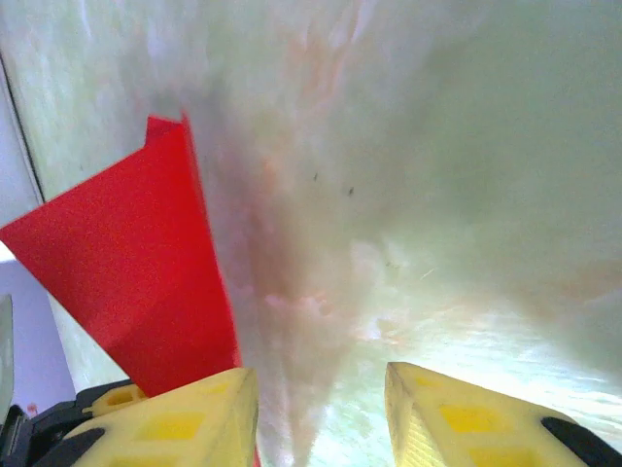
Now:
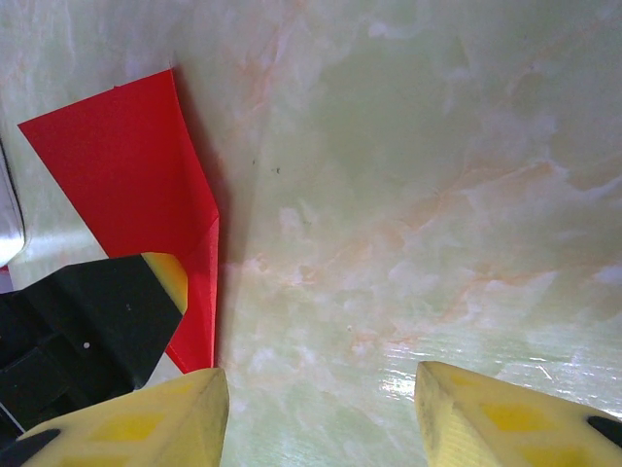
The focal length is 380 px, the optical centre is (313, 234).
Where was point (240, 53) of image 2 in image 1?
[299, 28]
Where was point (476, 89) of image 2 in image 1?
out of view
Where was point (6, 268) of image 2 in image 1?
hidden
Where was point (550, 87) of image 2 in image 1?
out of view
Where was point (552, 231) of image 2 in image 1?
out of view
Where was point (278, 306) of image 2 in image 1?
[345, 364]
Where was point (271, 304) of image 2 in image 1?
[335, 359]
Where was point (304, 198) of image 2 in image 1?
[391, 234]
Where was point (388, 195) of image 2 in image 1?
[536, 245]
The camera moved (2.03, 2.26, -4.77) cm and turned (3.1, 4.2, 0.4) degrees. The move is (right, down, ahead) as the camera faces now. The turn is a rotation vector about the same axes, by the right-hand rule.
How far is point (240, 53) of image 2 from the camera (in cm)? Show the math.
Match in image 1: (299, 28)
Lens distortion: small
Without the rotation = (299, 28) rotated by (-3.1, -4.2, -0.4) degrees = (270, 53)
Disparity in x = 270 - 240 = 30 px
Pixels from centre = 270 - 313 = -43 px
Depth = (focal length * move right - pixels from centre * move ahead) / disparity = (380 * 2.03 - (-43) * (-4.77)) / 30 = (771.4 - 205.11) / 30 = 566.29 / 30 = 18.9 cm
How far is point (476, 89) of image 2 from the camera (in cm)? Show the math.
Match in image 1: out of view, so can't triangulate
Estimated depth: about 11.9 cm
